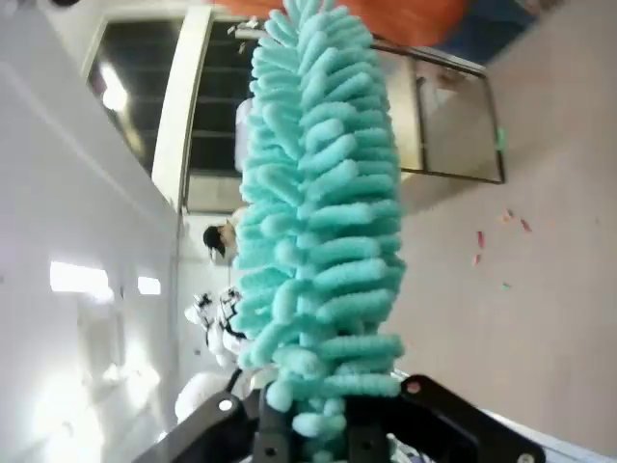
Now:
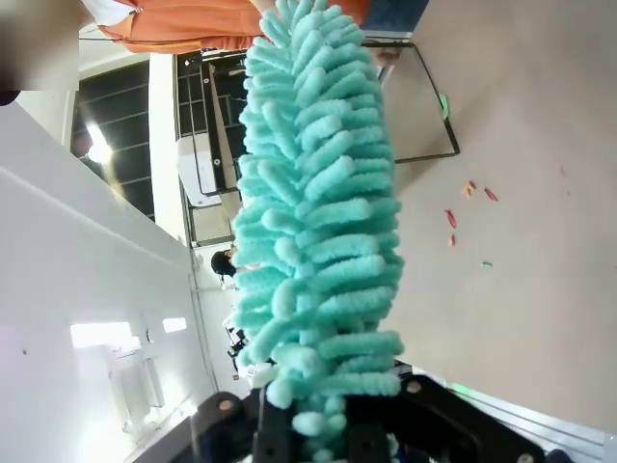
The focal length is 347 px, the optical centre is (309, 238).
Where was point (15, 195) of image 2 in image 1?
[27, 123]
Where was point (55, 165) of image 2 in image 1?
[71, 102]
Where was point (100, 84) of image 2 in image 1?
[126, 32]
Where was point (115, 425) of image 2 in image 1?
[75, 376]
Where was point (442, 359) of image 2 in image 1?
[437, 367]
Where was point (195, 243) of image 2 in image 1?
[185, 210]
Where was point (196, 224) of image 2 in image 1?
[190, 191]
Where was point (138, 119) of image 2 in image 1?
[158, 75]
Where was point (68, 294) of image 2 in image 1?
[56, 234]
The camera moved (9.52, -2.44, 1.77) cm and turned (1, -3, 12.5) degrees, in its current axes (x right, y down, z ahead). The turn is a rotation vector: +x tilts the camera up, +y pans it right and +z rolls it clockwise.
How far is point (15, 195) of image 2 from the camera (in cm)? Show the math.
In image 1: (27, 123)
Lens distortion: too large to triangulate
Estimated depth ≈ 157.8 cm
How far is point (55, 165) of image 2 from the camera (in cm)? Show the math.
In image 1: (71, 102)
Lens distortion: too large to triangulate
Estimated depth ≈ 203.6 cm
